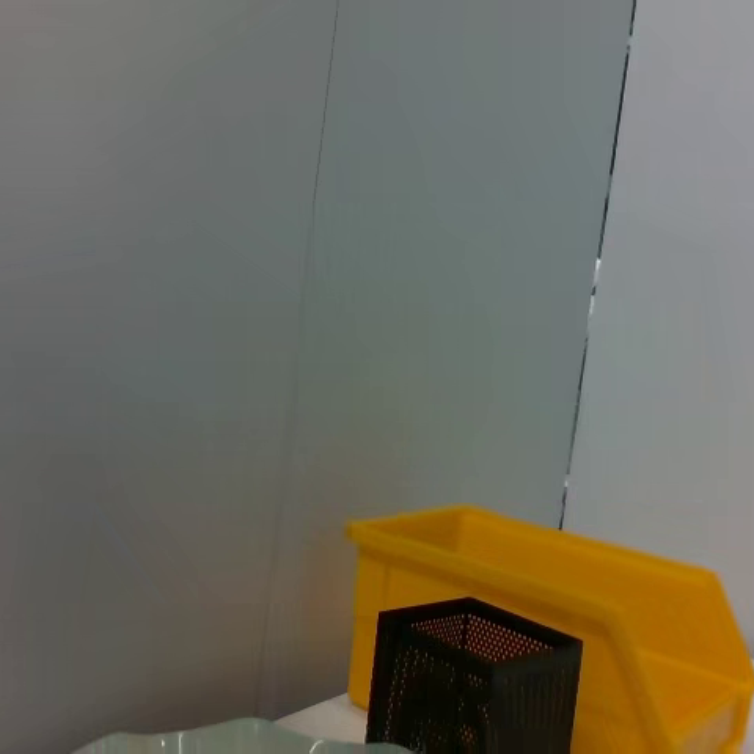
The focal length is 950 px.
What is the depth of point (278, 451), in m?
0.616
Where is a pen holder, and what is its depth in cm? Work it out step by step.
Pixel: (470, 676)
Edges: (373, 668), (578, 689)
Size in pixels = √((578 − 373)² + (689 − 668)²) = 206 px
True size ≈ 9.6 cm
Distance = focal length × true size / size in pixels = 950 × 9.6 / 206 = 44.3 cm
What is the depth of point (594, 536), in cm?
91.2
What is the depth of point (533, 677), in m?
0.434
